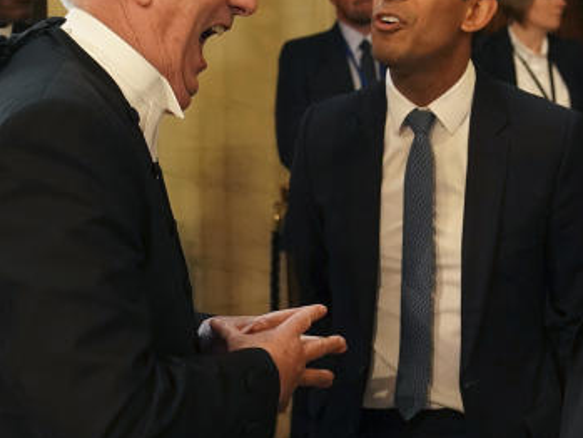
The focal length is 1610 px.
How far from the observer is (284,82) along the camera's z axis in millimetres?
5677

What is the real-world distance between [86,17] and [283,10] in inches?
160

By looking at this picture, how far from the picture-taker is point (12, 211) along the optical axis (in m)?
1.74

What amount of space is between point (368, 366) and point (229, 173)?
3.25 meters

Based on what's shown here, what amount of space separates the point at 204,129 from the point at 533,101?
10.2 feet

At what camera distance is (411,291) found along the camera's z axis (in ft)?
9.00

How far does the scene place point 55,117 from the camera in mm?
1768

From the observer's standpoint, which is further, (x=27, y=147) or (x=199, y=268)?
(x=199, y=268)

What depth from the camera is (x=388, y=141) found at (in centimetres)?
283

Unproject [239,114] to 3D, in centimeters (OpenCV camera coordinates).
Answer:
(-19, -38, 593)

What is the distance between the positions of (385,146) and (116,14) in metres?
0.96

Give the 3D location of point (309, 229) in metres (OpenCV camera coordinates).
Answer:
(0.03, 0.02, 2.89)

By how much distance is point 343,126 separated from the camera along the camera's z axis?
2858 mm

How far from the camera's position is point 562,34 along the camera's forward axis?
23.6 ft

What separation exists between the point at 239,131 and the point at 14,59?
13.0ft

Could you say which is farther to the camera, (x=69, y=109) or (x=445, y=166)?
(x=445, y=166)

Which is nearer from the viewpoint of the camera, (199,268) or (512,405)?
(512,405)

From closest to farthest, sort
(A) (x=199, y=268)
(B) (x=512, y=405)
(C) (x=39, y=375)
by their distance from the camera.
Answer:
(C) (x=39, y=375), (B) (x=512, y=405), (A) (x=199, y=268)

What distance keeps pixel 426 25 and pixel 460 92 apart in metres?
0.13

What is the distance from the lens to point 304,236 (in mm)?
2889

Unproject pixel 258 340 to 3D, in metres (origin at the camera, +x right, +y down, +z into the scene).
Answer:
(-0.04, 0.15, 2.03)

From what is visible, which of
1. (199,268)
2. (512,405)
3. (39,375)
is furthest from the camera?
(199,268)

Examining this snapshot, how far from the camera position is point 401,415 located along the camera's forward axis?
8.90 feet
